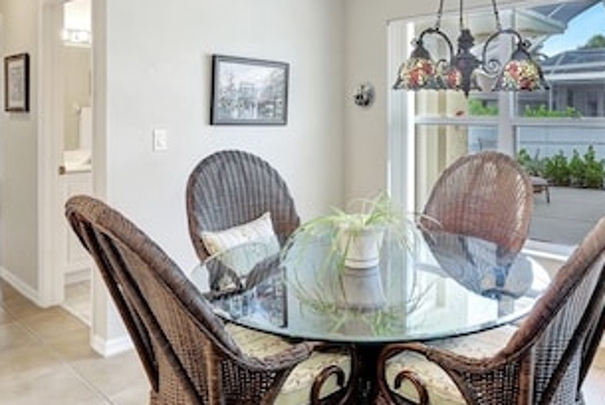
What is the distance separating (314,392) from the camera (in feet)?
5.83

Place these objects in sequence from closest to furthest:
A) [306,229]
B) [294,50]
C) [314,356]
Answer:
[314,356]
[306,229]
[294,50]

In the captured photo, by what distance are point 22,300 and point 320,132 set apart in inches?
92.8

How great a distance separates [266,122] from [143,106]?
0.88 meters

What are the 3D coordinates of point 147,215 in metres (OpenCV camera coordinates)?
(-0.84, 0.04, 3.22)

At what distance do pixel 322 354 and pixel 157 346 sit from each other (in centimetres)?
56

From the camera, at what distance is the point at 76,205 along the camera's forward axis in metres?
1.50

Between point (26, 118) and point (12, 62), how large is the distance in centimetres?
47

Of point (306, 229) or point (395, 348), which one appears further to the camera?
point (306, 229)

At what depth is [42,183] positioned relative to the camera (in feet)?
12.5

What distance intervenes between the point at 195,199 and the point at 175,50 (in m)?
1.03

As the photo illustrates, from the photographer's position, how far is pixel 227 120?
137 inches

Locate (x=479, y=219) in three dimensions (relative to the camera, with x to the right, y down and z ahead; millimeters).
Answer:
(924, 81, 2722)

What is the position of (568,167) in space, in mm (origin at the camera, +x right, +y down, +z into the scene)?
(1643, -211, 3117)

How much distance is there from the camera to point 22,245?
13.8ft

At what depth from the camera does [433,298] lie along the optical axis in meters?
1.97

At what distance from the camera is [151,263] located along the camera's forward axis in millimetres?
1384

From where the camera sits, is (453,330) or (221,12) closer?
(453,330)

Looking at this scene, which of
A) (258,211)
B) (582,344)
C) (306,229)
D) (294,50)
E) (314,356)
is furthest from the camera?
(294,50)

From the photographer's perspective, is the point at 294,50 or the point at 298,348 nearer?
the point at 298,348

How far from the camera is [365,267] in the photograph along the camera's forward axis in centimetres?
214

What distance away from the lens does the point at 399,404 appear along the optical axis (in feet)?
5.76

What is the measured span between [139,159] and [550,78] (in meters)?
2.48
